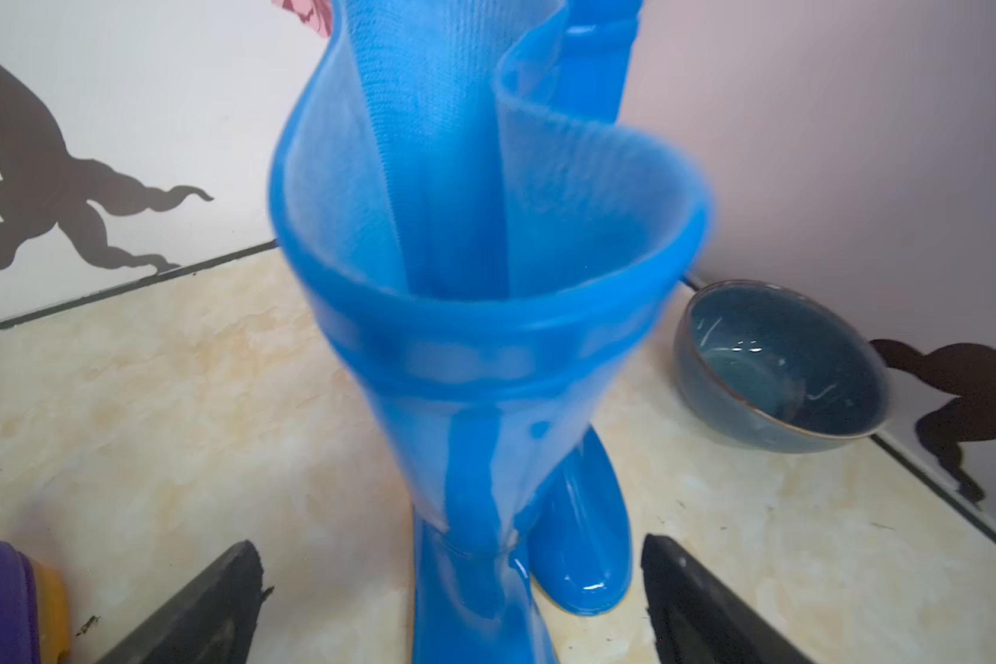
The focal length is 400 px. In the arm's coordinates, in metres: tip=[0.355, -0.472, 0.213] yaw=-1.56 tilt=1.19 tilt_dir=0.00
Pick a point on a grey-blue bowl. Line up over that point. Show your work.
Grey-blue bowl: pixel (783, 364)
Going straight down, the gripper lands at: (432, 657)
Error right in the image ≈ 0.310 m
Error up in the image ≈ 0.198 m
Image right, in the arm's axes = (cos(yaw), sin(yaw)) = (cos(-1.56), sin(-1.56)) = (0.011, -1.000)
Image up, in the arm's axes = (-sin(yaw), cos(yaw)) = (1.000, 0.011)
Move = error right × image right + error up × image up = 0.310 × (0.011, -1.000) + 0.198 × (1.000, 0.011) = (0.201, -0.308) m
Goal = tip + move = (0.355, -0.472) + (0.201, -0.308) = (0.556, -0.780) m
Distance to move = √(0.201² + (-0.308)²) = 0.368 m
Already lined up (within 0.02 m)? 0.368 ≥ 0.02, so no
